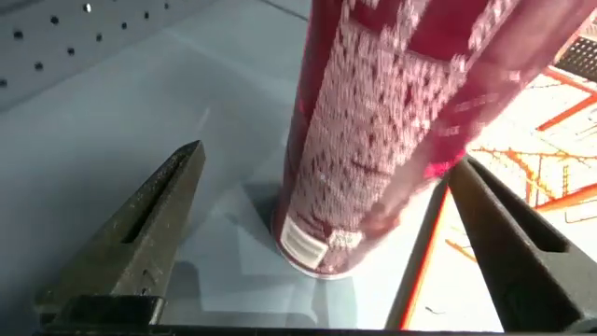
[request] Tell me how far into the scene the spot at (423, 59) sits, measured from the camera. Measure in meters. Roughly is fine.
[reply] 0.07
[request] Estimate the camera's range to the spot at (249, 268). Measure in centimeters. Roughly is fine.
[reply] 18
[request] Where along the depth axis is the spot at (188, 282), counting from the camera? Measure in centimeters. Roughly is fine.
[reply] 17
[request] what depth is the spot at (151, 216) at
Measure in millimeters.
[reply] 86
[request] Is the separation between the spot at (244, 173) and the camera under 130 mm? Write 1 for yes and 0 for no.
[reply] 0
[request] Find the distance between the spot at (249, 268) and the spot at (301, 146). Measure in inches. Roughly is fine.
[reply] 4
